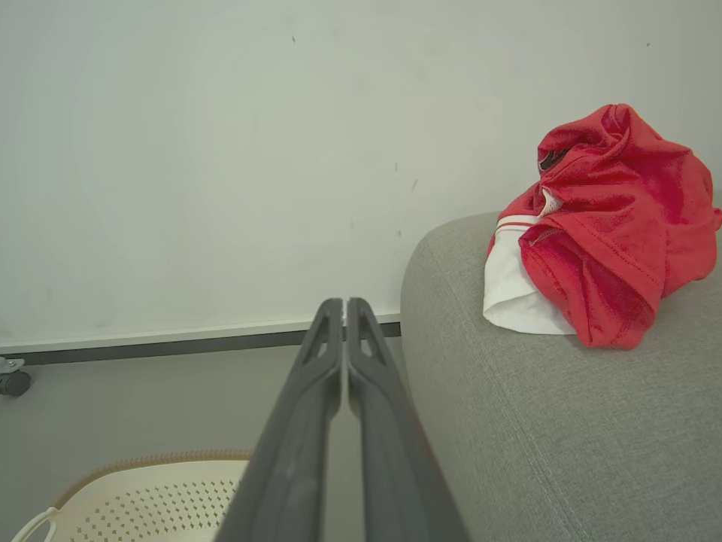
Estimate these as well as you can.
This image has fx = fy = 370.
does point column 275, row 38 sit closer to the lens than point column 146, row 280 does Yes
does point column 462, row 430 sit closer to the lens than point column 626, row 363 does No
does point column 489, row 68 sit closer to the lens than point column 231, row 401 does Yes
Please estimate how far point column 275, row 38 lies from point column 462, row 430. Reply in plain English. Best guess: 58.9 cm.
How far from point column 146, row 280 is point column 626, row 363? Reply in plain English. I'd say 79.5 cm.
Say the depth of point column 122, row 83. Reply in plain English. Looks like 58.8 cm.
